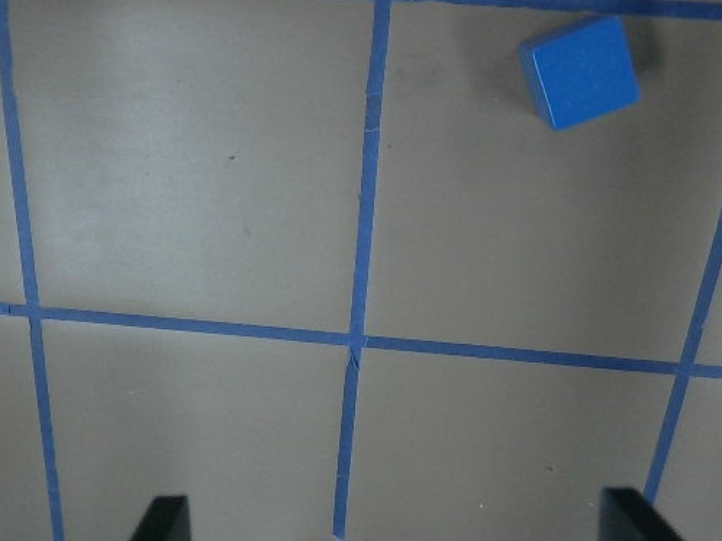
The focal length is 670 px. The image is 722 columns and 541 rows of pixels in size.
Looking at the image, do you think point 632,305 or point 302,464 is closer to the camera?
point 632,305

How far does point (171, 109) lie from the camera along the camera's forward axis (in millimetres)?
446

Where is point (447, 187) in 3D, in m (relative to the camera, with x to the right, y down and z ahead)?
(0.058, -0.056, 0.456)

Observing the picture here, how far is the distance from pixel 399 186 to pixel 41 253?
26.7cm

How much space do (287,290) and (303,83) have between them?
147mm

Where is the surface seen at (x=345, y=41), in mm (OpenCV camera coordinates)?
(-10, -145, 425)

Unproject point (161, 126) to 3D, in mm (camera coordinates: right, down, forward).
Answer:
(-135, -97, 451)

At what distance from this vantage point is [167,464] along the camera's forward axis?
55.2 cm

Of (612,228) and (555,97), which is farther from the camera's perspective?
(612,228)

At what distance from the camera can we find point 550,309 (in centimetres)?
48.4

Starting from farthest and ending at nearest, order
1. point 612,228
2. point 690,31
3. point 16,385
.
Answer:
point 16,385 > point 612,228 > point 690,31

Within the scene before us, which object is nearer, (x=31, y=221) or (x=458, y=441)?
(x=31, y=221)

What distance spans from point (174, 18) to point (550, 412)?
1.261 feet

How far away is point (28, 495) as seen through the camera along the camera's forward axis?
0.57 meters

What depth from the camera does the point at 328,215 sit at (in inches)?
18.38

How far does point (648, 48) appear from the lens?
1.370 ft

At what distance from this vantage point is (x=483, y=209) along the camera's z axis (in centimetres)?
46.0

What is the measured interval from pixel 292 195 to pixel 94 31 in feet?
0.54

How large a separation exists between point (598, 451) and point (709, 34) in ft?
1.00

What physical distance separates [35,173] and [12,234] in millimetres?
52

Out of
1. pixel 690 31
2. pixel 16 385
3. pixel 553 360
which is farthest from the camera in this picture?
pixel 16 385

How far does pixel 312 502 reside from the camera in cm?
55.7

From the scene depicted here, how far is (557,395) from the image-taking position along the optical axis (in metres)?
0.51
